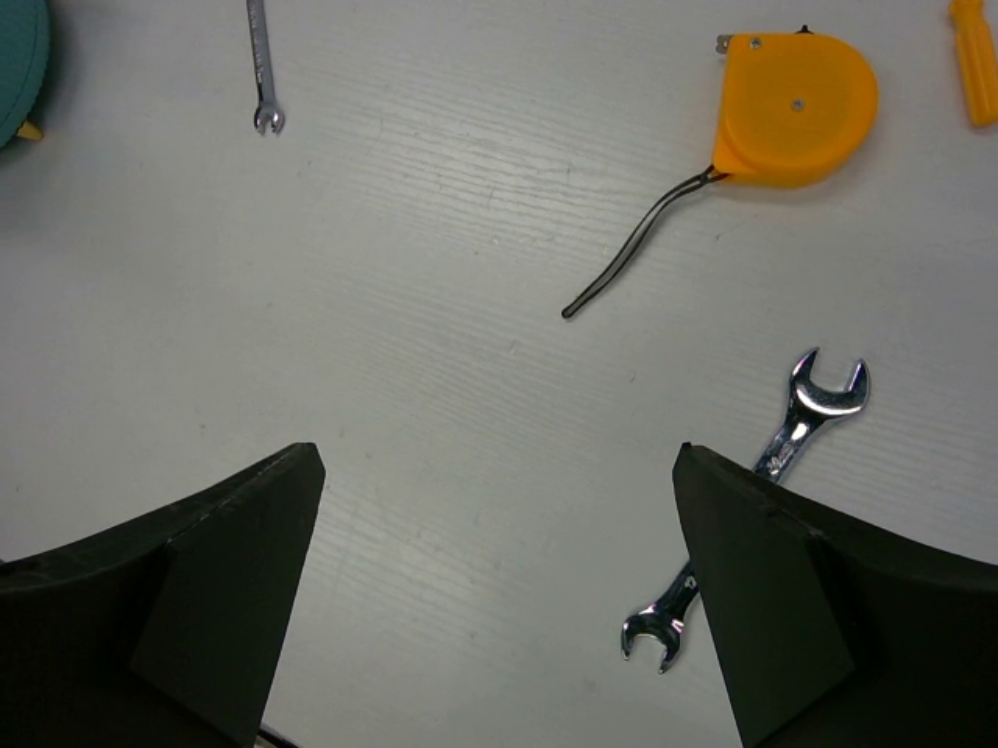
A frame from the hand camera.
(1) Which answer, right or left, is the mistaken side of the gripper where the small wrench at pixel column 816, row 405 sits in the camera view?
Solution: Left.
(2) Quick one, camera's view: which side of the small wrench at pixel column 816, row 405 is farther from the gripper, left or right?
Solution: Right.
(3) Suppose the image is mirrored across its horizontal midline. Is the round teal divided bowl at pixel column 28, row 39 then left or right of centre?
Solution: Left.
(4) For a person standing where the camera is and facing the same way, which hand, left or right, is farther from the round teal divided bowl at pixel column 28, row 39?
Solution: Right.
